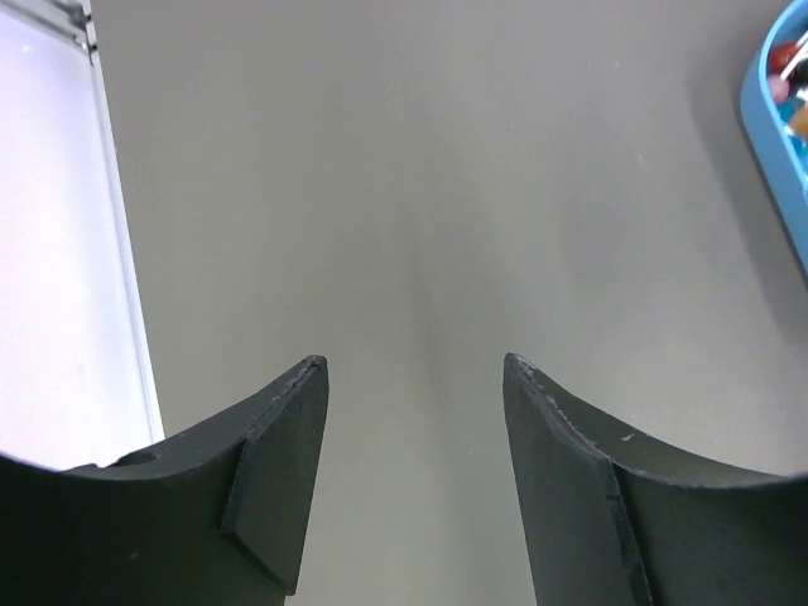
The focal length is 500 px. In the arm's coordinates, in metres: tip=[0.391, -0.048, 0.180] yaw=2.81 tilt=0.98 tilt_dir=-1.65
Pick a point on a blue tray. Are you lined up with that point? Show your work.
Blue tray: pixel (777, 140)
Where the gripper would land if it went straight down: (509, 352)
Gap right in the image ≈ 0.130 m
Gap up in the image ≈ 0.096 m
Image right, in the arm's axes = (cos(yaw), sin(yaw)) = (cos(2.81), sin(2.81)) = (-0.946, 0.326)
Image up, in the arm's axes = (-sin(yaw), cos(yaw)) = (-0.326, -0.946)
Move = gap right × image right + gap up × image up = 0.130 × (-0.946, 0.326) + 0.096 × (-0.326, -0.946) = (-0.154, -0.048) m
Goal = tip + move = (0.391, -0.048) + (-0.154, -0.048) = (0.237, -0.096) m
Length of the move = √((-0.154)² + (-0.048)²) = 0.161 m
Lined up (within 0.02 m)? 0.161 ≥ 0.02, so no
